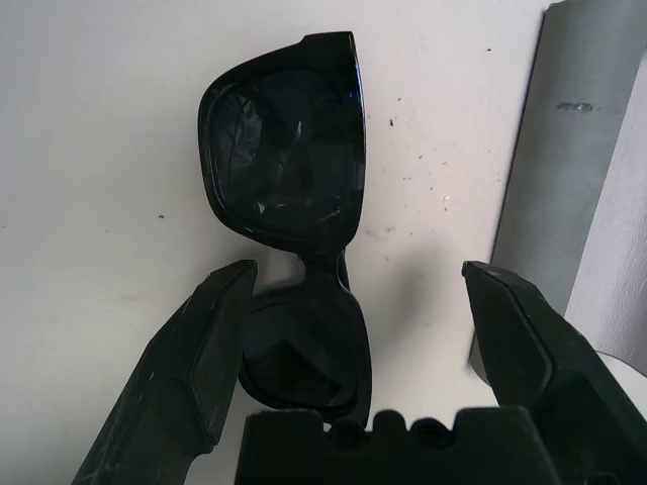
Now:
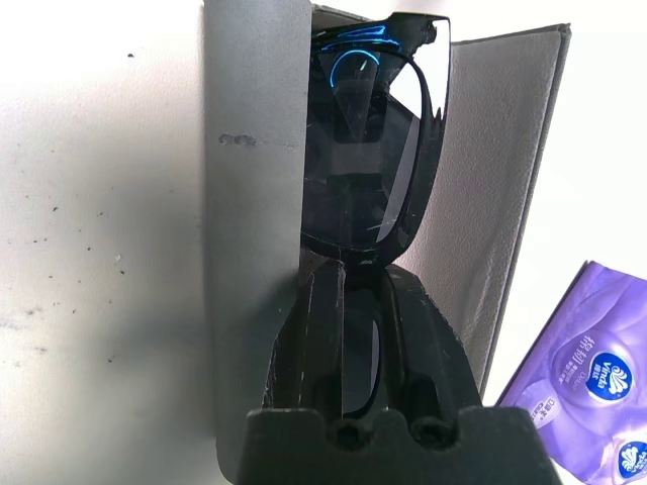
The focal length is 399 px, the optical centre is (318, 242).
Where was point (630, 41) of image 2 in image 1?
out of view
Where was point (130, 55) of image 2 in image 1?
[488, 48]
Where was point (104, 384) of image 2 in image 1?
[413, 294]
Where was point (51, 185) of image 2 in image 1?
[423, 139]
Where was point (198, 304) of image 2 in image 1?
[485, 243]
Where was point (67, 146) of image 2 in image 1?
[438, 112]
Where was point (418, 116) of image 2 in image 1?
out of view
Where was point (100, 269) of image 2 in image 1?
[434, 204]
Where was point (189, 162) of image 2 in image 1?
[506, 129]
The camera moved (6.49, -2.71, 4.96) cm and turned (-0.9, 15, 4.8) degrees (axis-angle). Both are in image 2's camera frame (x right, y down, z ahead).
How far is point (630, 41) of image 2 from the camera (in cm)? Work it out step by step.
Same point in image 1: out of view, so can't triangulate
Depth ≈ 20.4 cm
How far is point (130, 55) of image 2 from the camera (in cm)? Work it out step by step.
Same point in image 1: (488, 48)
Lens distortion: small
With the camera's turn undone = (488, 48) rotated by (0.9, -15, -4.8) degrees = (360, 45)
Disparity in x = 360 − 130 = 230 px
Pixels from centre = 360 − 318 = 42 px
Depth = (focal length × move right − pixels from centre × move ahead) ÷ disparity = (399 × 6.49 − 42 × 4.96) ÷ 230 = (2589.51 − 208.32) ÷ 230 = 2381.19 ÷ 230 = 10.4 cm
